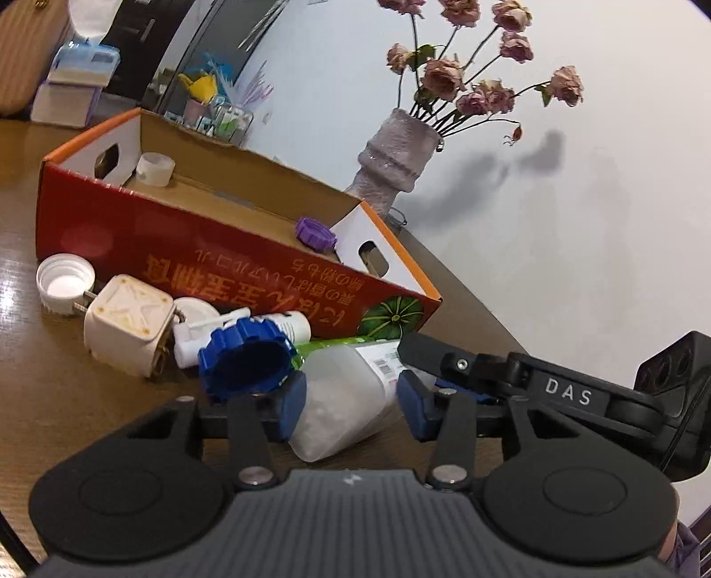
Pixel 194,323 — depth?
approx. 0.171 m
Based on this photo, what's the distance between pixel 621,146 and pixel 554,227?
approx. 0.251 m
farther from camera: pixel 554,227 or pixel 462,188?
pixel 462,188
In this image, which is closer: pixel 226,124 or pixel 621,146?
pixel 621,146
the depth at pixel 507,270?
approx. 0.663 m
